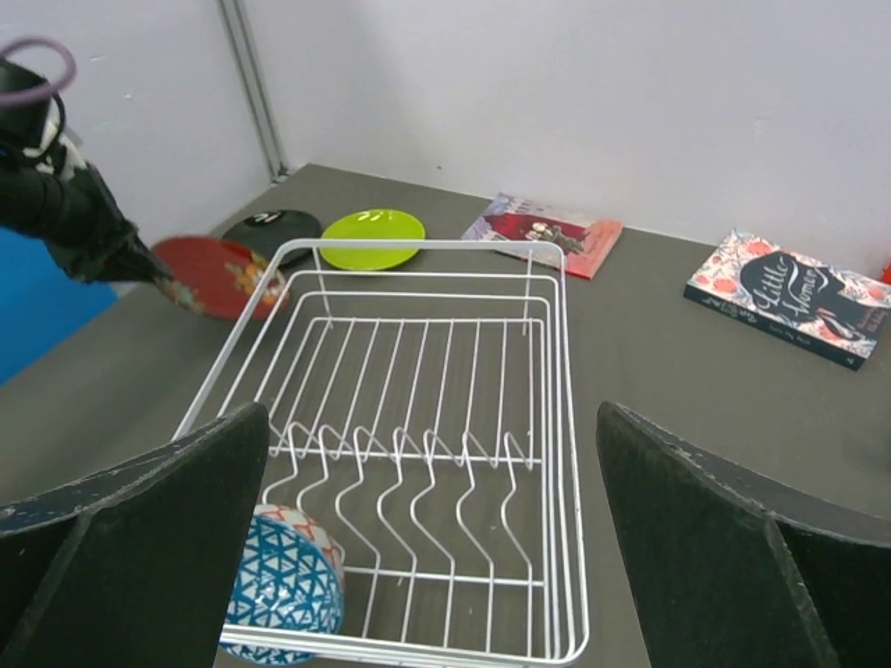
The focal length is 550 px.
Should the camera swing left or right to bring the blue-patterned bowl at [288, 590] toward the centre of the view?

left

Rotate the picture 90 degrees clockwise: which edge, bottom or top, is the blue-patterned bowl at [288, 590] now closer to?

top

